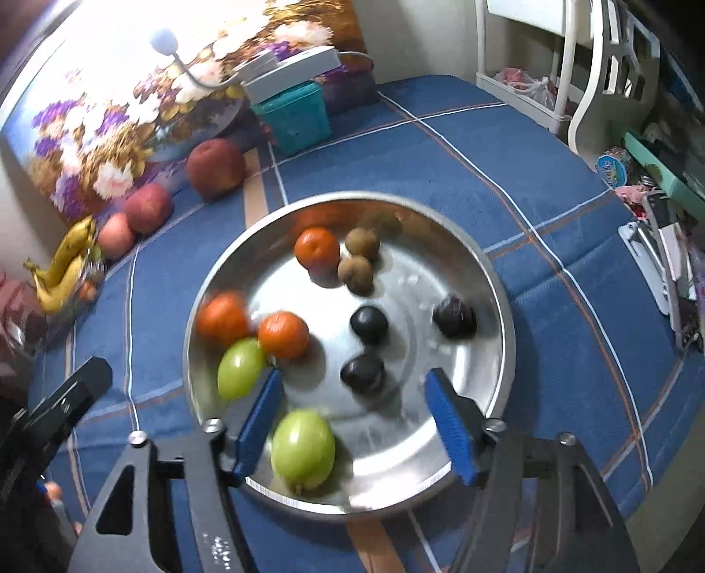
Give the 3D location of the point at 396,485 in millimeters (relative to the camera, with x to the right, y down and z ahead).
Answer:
(26, 106, 130)

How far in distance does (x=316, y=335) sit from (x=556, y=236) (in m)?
0.23

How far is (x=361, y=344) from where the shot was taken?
0.628 feet

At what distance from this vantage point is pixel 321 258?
201mm

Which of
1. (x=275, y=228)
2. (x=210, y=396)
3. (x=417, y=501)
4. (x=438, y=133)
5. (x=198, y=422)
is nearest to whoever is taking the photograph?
(x=417, y=501)

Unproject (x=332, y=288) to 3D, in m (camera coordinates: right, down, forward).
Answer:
(-0.015, -0.012, 0.215)

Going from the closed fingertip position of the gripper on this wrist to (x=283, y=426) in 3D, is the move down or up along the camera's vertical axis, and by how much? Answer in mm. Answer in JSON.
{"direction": "down", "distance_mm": 39}

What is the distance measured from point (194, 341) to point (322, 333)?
0.10 meters

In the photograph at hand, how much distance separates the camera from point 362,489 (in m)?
0.14

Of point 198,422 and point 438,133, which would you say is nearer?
point 198,422

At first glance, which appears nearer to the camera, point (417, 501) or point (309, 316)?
point (417, 501)

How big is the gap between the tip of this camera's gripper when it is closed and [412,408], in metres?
0.06

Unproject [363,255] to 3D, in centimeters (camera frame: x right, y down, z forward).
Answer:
(0.9, -3.6, 20.7)

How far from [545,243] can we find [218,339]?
28.8 cm

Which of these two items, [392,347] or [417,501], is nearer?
[417,501]

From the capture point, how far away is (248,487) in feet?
0.43

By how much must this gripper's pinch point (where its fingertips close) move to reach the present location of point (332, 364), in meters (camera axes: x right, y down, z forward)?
(-0.015, 0.007, 0.061)

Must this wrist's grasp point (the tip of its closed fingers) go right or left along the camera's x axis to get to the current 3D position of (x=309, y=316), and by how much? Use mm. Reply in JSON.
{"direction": "left", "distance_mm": 33}

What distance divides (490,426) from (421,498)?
79 millimetres

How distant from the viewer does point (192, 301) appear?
23.5cm

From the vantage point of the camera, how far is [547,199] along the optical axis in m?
0.21

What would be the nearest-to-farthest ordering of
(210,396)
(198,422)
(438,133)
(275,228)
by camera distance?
(198,422) < (210,396) < (275,228) < (438,133)

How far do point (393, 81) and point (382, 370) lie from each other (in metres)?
0.51

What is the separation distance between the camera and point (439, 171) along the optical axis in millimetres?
246

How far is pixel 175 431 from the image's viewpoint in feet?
0.61

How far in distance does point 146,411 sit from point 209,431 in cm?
22.0

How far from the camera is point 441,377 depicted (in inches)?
4.02
